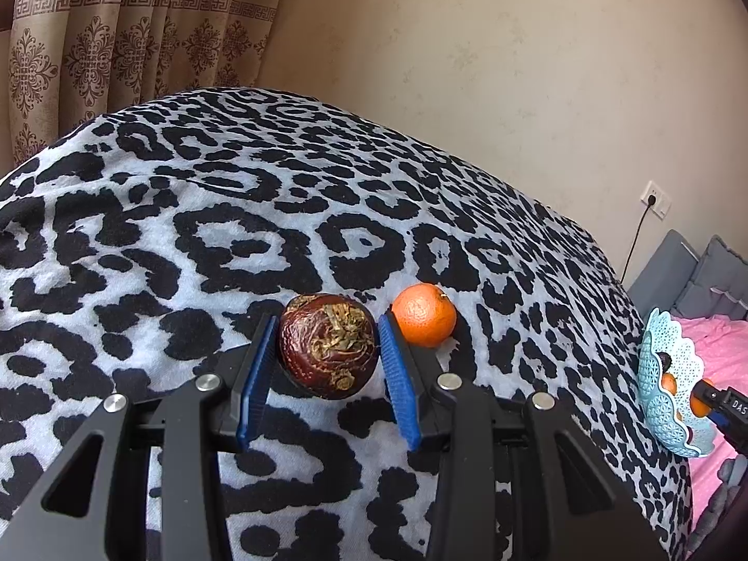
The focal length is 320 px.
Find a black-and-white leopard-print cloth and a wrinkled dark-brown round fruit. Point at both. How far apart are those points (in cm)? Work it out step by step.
Black-and-white leopard-print cloth: at (137, 251), depth ≈ 16.8 cm
Wrinkled dark-brown round fruit: at (327, 333), depth ≈ 10.4 cm
Gap in the image plane ≈ 11.7 cm
Depth gap = 16.8 - 10.4 = 6.4 cm
Distance = √(gap in the image plane² + depth gap²) = √(11.7² + 6.4²) = 13.3 cm
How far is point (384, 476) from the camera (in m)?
0.117
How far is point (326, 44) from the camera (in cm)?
91.0
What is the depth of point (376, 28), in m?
0.841
